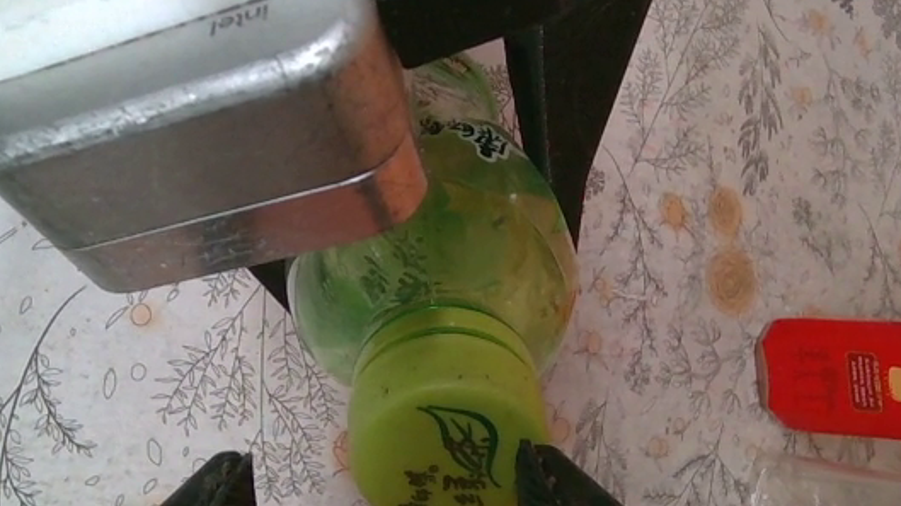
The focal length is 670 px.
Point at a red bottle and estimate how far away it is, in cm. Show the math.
Pixel: (832, 373)
Endpoints: (834, 319), (834, 433)
Span in pixels = 433 − 319 = 114 px
Actual span ≈ 5.8 cm
Depth = focal length × actual span / span in pixels = 670 × 5.8 / 114 = 34.1 cm
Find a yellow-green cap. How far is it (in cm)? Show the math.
Pixel: (445, 404)
Endpoints: (350, 419), (544, 419)
Span in pixels = 544 − 350 = 194 px
Actual span ≈ 2.7 cm
Depth = focal length × actual span / span in pixels = 670 × 2.7 / 194 = 9.3 cm
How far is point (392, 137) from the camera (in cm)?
6.2
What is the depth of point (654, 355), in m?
0.351
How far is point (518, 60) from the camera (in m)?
0.129
